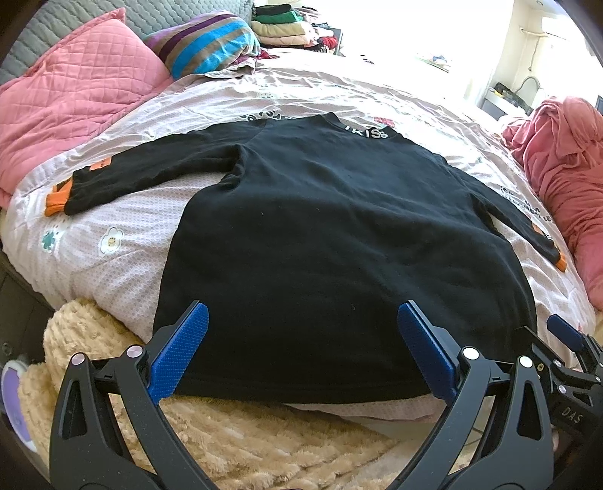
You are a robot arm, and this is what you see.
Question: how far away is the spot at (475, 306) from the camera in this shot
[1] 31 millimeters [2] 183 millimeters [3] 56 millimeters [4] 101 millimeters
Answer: [2] 183 millimeters

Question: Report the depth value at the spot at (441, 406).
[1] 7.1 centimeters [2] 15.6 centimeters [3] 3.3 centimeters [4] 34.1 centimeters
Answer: [2] 15.6 centimeters

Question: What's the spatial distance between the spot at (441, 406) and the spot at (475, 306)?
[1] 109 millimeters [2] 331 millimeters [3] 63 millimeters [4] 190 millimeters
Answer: [1] 109 millimeters

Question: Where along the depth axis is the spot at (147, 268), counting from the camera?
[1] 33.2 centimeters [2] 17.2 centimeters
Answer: [2] 17.2 centimeters

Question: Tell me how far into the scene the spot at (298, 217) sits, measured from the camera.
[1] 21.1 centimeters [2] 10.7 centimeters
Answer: [1] 21.1 centimeters

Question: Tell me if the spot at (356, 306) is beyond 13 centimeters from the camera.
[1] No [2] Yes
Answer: [2] Yes

